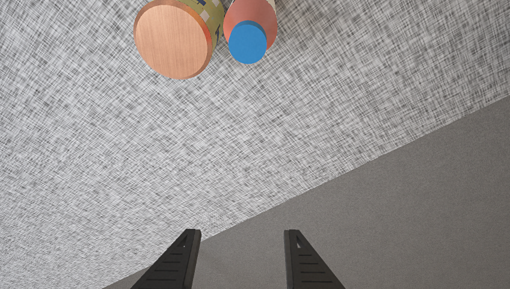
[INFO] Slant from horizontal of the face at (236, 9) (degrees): 68
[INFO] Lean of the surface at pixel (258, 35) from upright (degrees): 90
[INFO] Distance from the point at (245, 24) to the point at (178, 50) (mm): 85
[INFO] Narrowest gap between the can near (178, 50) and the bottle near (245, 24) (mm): 12
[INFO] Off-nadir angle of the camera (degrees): 39
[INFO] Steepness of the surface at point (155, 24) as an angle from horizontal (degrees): 0
